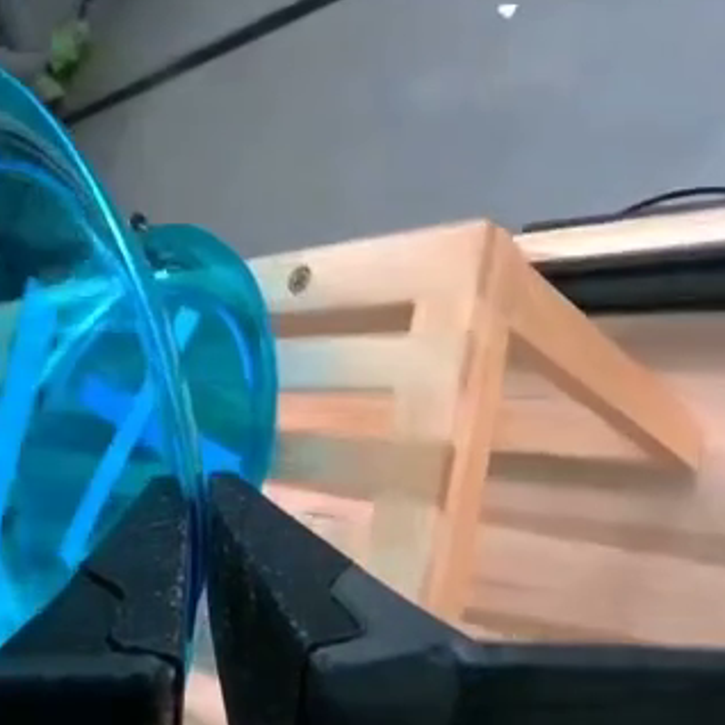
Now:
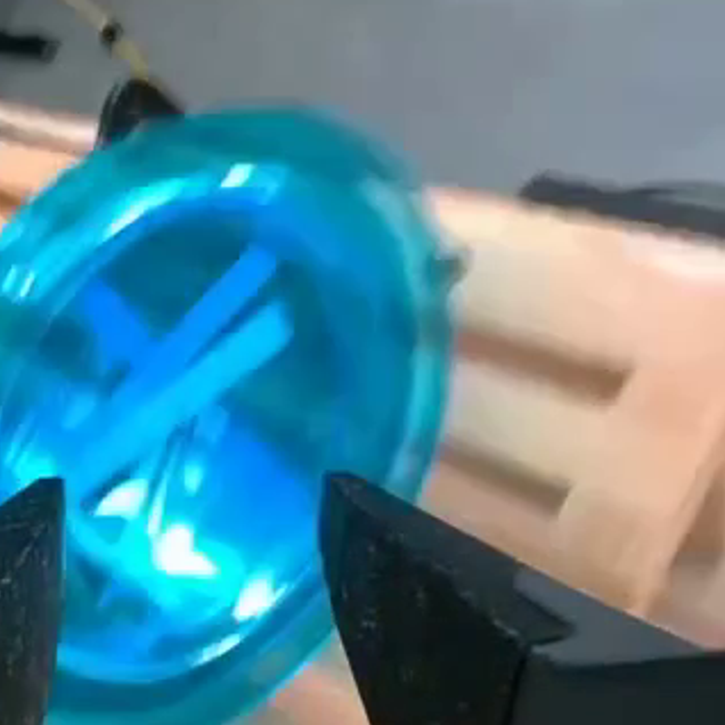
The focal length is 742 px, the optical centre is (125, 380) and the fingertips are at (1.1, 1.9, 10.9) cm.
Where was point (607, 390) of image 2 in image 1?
[407, 319]
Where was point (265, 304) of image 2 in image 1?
[194, 350]
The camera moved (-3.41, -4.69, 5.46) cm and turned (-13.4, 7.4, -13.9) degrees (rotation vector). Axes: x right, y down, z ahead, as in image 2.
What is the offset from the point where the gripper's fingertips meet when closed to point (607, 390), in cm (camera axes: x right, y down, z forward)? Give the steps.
Match in image 1: (407, 319)
Lens distortion: small
With the camera's turn undone = (407, 319) rotated by (13.4, -7.4, 13.9) degrees = (338, 205)
Shift in x = 338 - 607 = -269 px
Pixels from centre = 338 - 125 = 213 px
Depth = (focal length * move right - pixels from centre * move ahead) / shift = (742 * (-3.41) - 213 * 5.46) / (-269) = (-2530.22 - 1162.98) / (-269) = -3693.2 / (-269) = 13.7 cm
Right of the camera = (x - centre x) * depth / focal length = (607 - 125) * 13.7 / 742 = 8.9 cm
Down from the camera = (y - centre y) * depth / focal length = (390 - 380) * 13.7 / 742 = 0.2 cm
From the fingertips = (right, down, depth) - fingertips = (8.9, 0.2, 13.7) - (1.1, 1.9, 10.9) = (7.8, -1.7, 2.8) cm
Between the fingers? no
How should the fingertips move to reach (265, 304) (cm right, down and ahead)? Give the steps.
Match in image 1: (194, 350)
Lens distortion: small
With the camera's turn undone = (194, 350) rotated by (13.4, -7.4, 13.9) degrees = (126, 180)
Shift in x = 126 - 265 = -139 px
Pixels from centre = 126 - 125 = 1 px
Depth = (focal length * move right - pixels from centre * move ahead) / shift = (742 * (-3.41) - 1 * 5.46) / (-139) = (-2530.22 - 5.46) / (-139) = -2535.68 / (-139) = 18.2 cm
Right of the camera = (x - centre x) * depth / focal length = (265 - 125) * 18.2 / 742 = 3.4 cm
Down from the camera = (y - centre y) * depth / focal length = (304 - 380) * 18.2 / 742 = -1.9 cm
From the fingertips = (right, down, depth) - fingertips = (3.4, -1.9, 18.2) - (1.1, 1.9, 10.9) = (2.3, -3.8, 7.3) cm
Between the fingers? no
